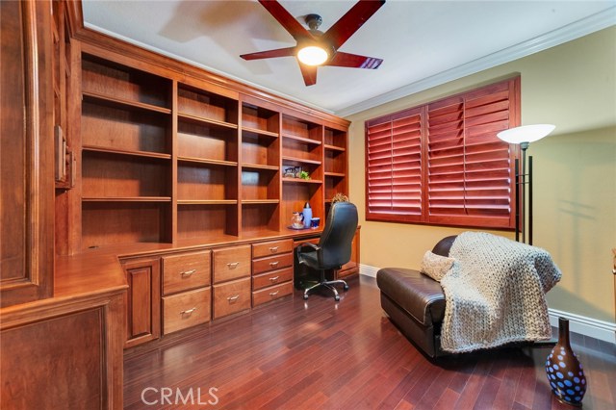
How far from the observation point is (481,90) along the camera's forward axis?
2.67 metres

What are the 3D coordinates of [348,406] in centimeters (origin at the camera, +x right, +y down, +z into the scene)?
(23, 115, 142)

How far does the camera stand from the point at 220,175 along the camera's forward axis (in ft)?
9.71

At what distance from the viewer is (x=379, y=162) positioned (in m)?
3.63

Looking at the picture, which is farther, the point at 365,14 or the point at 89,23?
the point at 89,23

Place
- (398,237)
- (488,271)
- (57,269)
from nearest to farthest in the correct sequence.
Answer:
(57,269), (488,271), (398,237)

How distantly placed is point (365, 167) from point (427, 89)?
128cm

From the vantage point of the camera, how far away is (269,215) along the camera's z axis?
337 cm

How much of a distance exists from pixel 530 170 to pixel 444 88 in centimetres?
144

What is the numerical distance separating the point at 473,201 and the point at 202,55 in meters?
3.18

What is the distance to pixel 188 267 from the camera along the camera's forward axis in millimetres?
2176

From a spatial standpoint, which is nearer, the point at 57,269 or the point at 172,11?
the point at 57,269

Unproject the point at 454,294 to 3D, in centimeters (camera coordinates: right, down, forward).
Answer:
(104, 63, 176)

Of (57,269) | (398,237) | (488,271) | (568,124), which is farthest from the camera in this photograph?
(398,237)

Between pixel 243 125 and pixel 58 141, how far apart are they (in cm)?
209

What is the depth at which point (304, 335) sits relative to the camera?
7.05ft

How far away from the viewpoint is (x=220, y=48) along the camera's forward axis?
2.33 m

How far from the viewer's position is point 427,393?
152 centimetres

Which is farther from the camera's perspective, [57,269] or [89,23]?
[89,23]

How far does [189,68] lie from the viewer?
7.80ft

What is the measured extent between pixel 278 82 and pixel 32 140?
2.60 meters

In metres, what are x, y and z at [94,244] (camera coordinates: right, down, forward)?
(-1.88, 0.35, 2.20)

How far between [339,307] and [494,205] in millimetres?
1934
